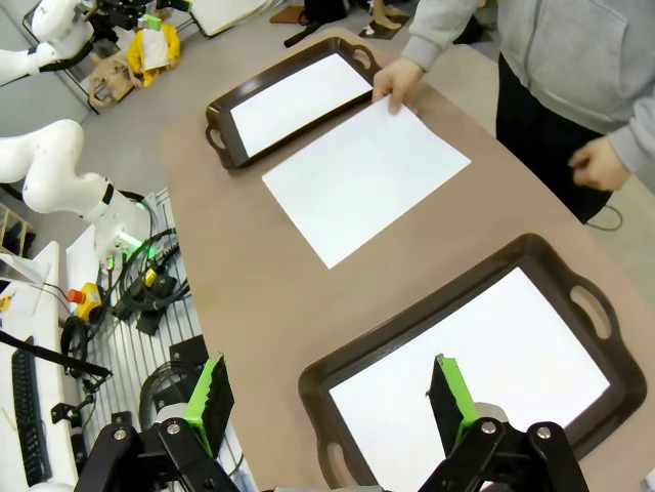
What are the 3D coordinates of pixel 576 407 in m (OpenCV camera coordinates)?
(0.305, 0.186, 0.360)

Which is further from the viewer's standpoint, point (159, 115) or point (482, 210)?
point (159, 115)

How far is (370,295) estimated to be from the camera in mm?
524

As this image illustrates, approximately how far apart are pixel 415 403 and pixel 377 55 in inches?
28.00

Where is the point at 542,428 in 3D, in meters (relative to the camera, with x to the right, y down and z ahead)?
(0.060, 0.048, 0.084)

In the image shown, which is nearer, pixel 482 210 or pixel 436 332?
pixel 436 332

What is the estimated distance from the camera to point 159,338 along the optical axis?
2.581ft

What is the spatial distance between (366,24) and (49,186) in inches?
105.19

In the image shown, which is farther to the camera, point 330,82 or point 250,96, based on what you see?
point 250,96

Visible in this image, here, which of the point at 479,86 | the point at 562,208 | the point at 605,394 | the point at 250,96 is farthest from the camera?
the point at 479,86

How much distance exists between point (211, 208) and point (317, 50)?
493mm

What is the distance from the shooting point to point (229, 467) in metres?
0.60

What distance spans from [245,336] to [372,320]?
20.0cm

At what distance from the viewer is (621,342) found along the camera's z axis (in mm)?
357

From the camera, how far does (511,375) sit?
41.0cm

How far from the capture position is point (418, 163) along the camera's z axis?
0.60 metres

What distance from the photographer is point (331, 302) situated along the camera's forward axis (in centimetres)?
53.8

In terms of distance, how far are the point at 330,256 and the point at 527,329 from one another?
310 mm

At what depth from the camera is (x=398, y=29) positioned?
2320 mm

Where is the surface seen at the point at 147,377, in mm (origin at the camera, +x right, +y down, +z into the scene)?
(-405, 266, 721)

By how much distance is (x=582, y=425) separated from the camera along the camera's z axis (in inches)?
13.63

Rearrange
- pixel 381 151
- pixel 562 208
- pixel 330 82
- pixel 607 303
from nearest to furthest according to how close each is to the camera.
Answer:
pixel 607 303
pixel 562 208
pixel 381 151
pixel 330 82

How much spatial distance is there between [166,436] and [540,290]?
1.588 feet
